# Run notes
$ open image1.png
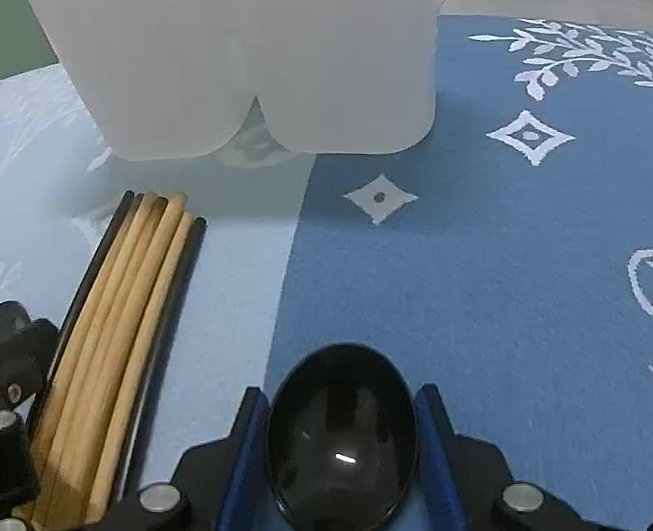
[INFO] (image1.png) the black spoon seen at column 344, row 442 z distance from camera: 4.1 inches
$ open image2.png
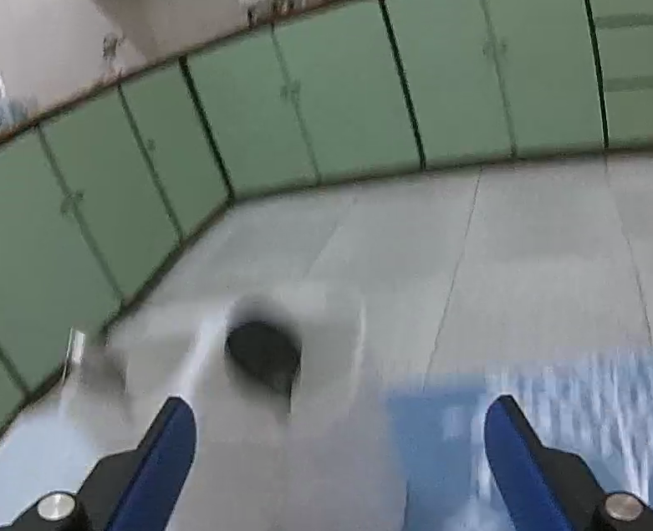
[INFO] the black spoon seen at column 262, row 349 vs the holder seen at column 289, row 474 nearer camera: the holder
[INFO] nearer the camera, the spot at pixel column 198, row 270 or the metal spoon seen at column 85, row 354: the metal spoon seen at column 85, row 354
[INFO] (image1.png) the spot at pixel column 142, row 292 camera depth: 6.0 inches
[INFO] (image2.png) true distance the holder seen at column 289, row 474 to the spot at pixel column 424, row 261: 52.3 inches
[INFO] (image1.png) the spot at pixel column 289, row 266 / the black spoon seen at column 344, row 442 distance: 2.6 inches
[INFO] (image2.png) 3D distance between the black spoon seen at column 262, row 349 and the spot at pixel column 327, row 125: 76.0 inches
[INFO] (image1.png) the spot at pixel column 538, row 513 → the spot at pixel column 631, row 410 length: 2.5 inches
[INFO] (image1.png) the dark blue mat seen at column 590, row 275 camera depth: 5.4 inches
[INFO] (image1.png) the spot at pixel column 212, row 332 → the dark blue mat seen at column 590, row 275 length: 4.5 inches
